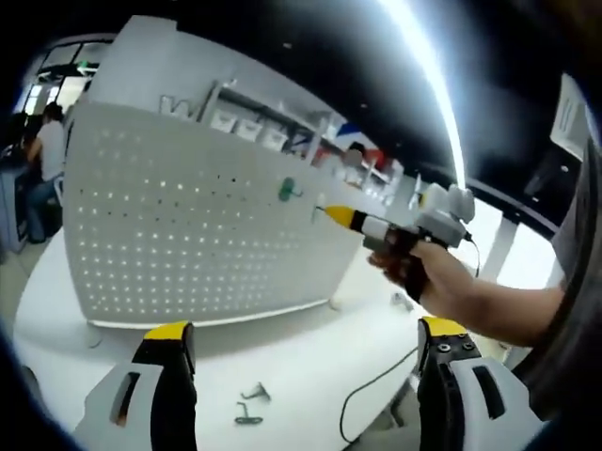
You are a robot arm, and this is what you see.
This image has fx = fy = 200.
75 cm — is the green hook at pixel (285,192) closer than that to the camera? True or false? true
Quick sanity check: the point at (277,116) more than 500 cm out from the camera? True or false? false
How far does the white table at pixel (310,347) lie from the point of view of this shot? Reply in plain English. Maybe 41.8 cm.
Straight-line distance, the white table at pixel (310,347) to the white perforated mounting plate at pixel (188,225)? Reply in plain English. roughly 37.6 cm
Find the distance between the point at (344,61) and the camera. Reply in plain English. About 191.8 cm.
